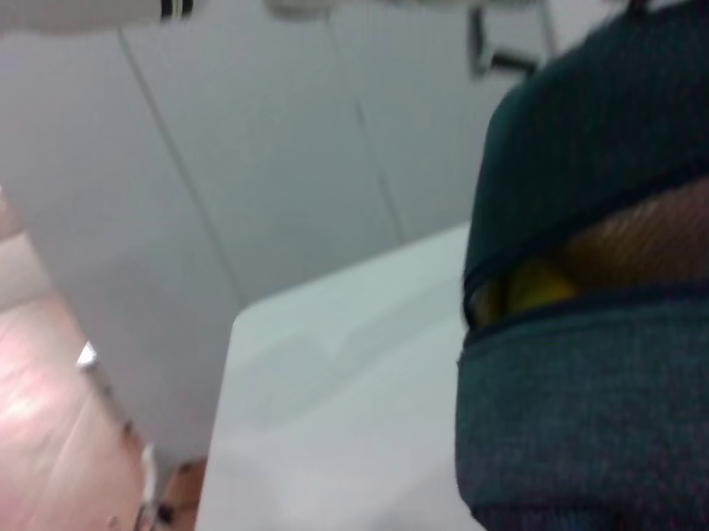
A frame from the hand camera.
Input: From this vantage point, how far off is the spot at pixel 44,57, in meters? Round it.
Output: 1.2 m.
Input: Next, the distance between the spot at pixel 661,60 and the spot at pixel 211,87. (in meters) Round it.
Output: 1.1 m.
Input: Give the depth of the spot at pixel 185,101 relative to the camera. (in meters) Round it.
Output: 1.2 m.
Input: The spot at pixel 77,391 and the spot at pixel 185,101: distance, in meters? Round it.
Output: 1.3 m.
